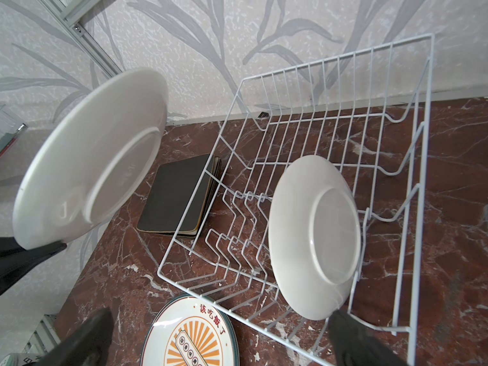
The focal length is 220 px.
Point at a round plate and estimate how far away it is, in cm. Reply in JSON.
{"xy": [93, 160], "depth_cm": 16.4}
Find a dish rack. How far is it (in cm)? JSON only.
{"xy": [332, 119], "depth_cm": 48.1}
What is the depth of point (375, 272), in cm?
32.0
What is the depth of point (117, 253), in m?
0.636
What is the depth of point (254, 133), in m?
0.585
